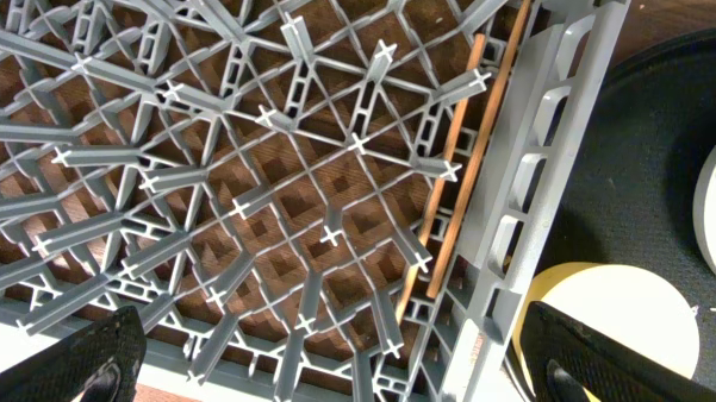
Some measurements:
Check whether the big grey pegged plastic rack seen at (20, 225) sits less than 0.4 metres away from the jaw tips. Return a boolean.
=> true
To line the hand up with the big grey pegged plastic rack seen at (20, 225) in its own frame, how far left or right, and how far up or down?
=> left by 0.256 metres; down by 0.092 metres
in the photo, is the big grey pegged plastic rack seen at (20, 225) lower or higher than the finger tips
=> higher
